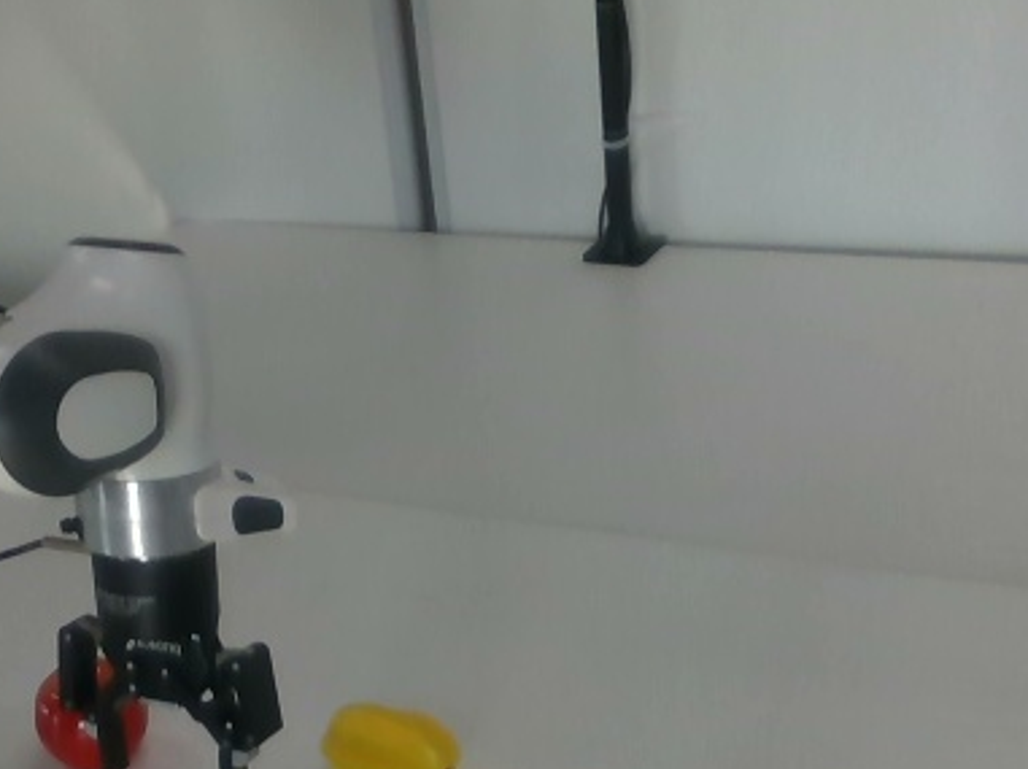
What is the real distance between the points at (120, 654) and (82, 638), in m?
0.03
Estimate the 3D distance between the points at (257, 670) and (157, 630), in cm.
6.5
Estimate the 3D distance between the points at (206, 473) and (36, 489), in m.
0.12
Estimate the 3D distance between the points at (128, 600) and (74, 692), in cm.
10.8
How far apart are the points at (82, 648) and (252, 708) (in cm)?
13.0
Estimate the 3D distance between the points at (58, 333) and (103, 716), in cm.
28.4
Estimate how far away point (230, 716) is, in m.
1.02
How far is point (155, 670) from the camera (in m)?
1.00
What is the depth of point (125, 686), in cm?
101.7
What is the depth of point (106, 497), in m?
0.94
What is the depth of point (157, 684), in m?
1.01
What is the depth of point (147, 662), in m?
1.01
